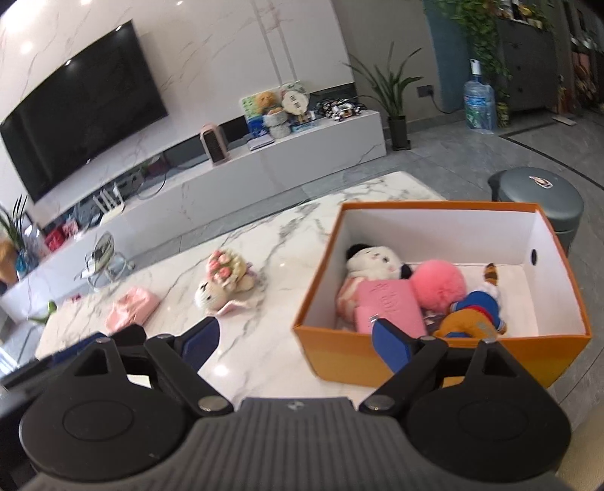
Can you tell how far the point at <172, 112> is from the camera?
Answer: 147.8 centimetres
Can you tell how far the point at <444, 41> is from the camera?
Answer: 155.8 centimetres
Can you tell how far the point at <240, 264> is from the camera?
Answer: 46.4 centimetres
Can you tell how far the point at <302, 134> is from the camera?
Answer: 153.9 centimetres
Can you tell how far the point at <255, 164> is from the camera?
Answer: 156.2 centimetres
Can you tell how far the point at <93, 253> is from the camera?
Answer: 135.9 centimetres
